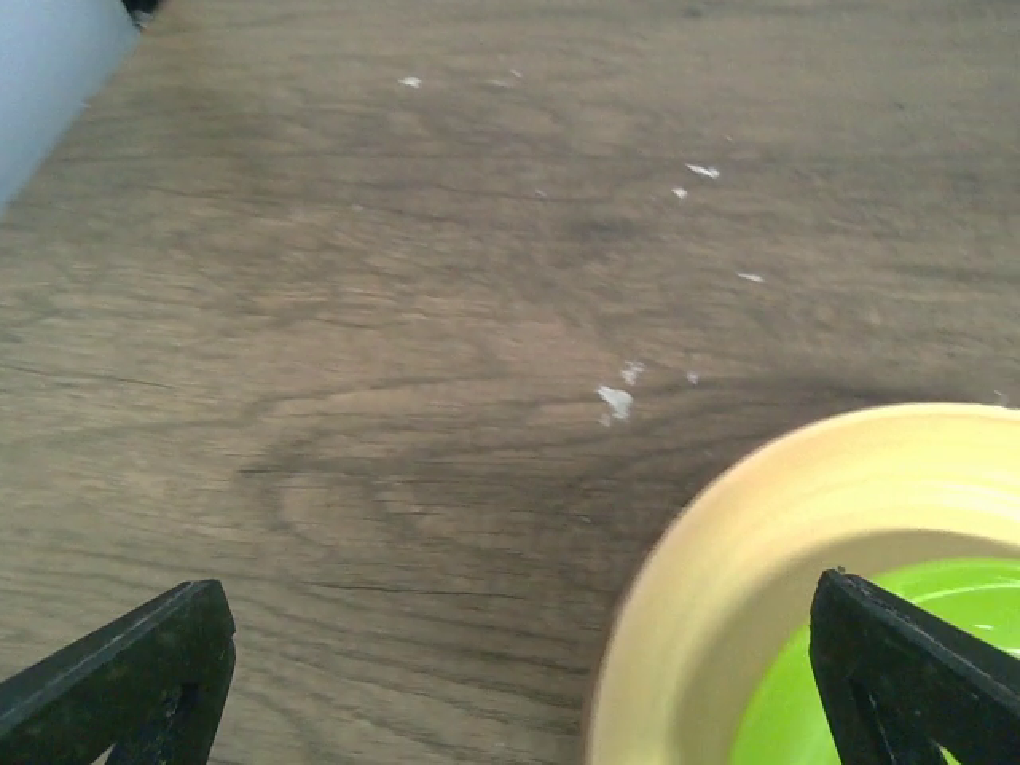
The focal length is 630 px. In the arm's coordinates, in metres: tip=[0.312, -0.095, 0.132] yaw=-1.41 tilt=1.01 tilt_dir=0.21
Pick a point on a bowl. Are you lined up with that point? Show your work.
Bowl: pixel (749, 558)
Going straight down, the gripper lands at: (550, 704)
Offset right in the picture ≈ 0.056 m
Offset up in the picture ≈ 0.028 m
Picture right, in the arm's axes = (cos(yaw), sin(yaw)) = (cos(-1.41), sin(-1.41)) = (0.160, -0.987)
Picture up, in the arm's axes = (-sin(yaw), cos(yaw)) = (0.987, 0.160)
Move = offset right × picture right + offset up × picture up = 0.056 × (0.160, -0.987) + 0.028 × (0.987, 0.160) = (0.037, -0.051) m
New position = tip + move = (0.312, -0.095) + (0.037, -0.051) = (0.349, -0.146) m
Distance to move = √(0.037² + (-0.051)²) = 0.063 m
Lined up (within 0.02 m)? 0.063 ≥ 0.02, so no
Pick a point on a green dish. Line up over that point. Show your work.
Green dish: pixel (965, 598)
Going straight down, the gripper lands at: (550, 704)
Offset right in the picture ≈ 0.109 m
Offset up in the picture ≈ 0.017 m
Picture right, in the arm's axes = (cos(yaw), sin(yaw)) = (cos(-1.41), sin(-1.41)) = (0.160, -0.987)
Picture up, in the arm's axes = (-sin(yaw), cos(yaw)) = (0.987, 0.160)
Move = offset right × picture right + offset up × picture up = 0.109 × (0.160, -0.987) + 0.017 × (0.987, 0.160) = (0.034, -0.105) m
New position = tip + move = (0.312, -0.095) + (0.034, -0.105) = (0.346, -0.200) m
Distance to move = √(0.034² + (-0.105)²) = 0.110 m
Lined up to begin with (within 0.02 m)? 0.110 ≥ 0.02, so no
